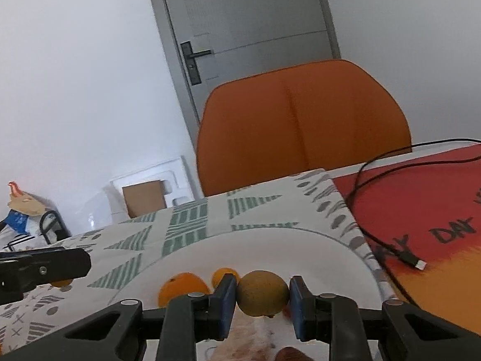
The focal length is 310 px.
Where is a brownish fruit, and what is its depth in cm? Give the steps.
Location: (261, 290)
Edge pixels: (262, 270), (262, 315)
Size in pixels = 315 - 270 = 45 px
Actual size: about 2.0 cm
Depth = focal length * actual size / size in pixels = 310 * 2.0 / 45 = 13.8 cm
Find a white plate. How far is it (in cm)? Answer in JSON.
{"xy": [328, 265], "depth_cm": 21.9}
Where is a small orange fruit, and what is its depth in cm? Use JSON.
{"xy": [185, 282], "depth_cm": 22.7}
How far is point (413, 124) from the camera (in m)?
1.02
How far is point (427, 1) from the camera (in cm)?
65.2
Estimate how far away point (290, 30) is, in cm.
141.4
